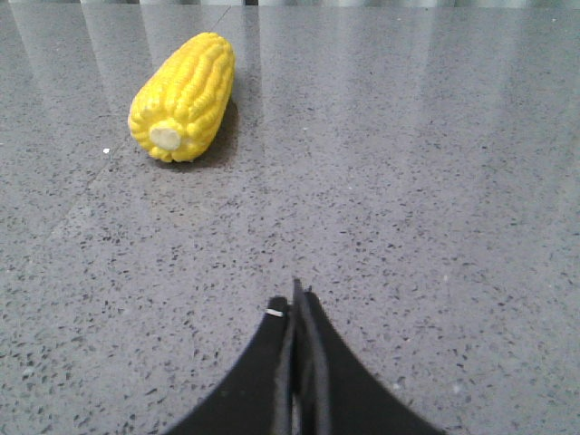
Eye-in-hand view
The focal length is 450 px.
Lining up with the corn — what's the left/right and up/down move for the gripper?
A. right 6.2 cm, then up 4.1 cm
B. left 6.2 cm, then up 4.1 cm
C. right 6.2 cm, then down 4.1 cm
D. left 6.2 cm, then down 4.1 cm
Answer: B
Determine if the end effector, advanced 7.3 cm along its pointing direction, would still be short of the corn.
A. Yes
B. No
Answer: A
